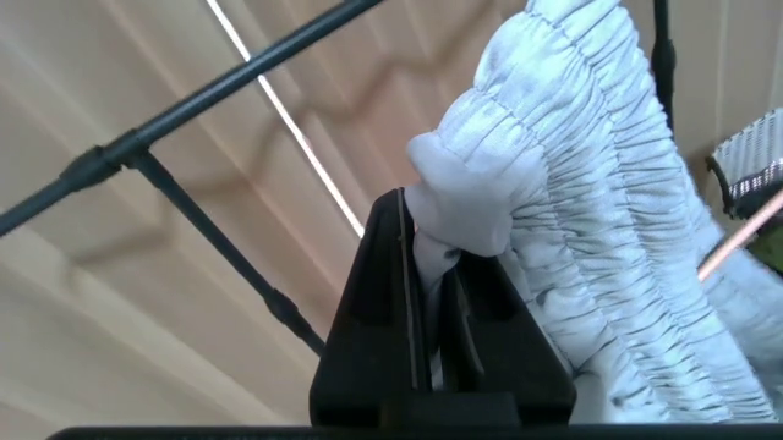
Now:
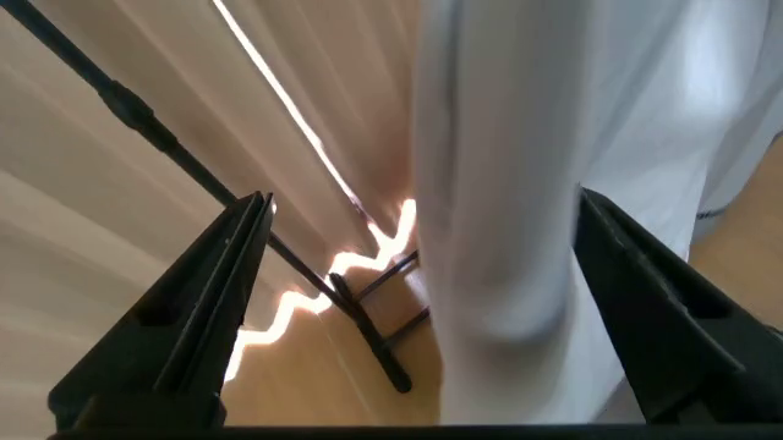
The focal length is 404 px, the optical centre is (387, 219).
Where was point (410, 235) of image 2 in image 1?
hidden
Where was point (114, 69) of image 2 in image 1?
[263, 258]
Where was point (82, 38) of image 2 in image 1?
[247, 239]
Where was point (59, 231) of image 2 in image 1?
[197, 381]
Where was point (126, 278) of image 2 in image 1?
[237, 421]
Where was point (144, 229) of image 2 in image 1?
[262, 380]
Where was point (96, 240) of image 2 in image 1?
[222, 389]
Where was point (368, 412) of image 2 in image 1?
out of view
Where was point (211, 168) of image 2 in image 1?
[322, 328]
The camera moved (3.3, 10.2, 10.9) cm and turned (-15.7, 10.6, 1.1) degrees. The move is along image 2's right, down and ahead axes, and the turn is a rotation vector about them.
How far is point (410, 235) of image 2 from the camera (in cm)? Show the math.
Same point in image 1: hidden, so can't triangulate
Depth by eye: about 125.6 cm
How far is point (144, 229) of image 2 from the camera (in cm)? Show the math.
Same point in image 1: (262, 380)
Lens distortion: small
Without the rotation = (262, 380) rotated by (15.7, -10.6, -1.1) degrees = (188, 272)
Disparity in x = 188 - 144 = 44 px
Pixels from centre = 188 - 387 = -199 px
Depth = (focal length * move right - pixels from centre * move ahead) / disparity = (404 * 3.3 - (-199) * 10.9) / 44 = (1333.2 - (-2169.1)) / 44 = 3502.3 / 44 = 79.6 cm
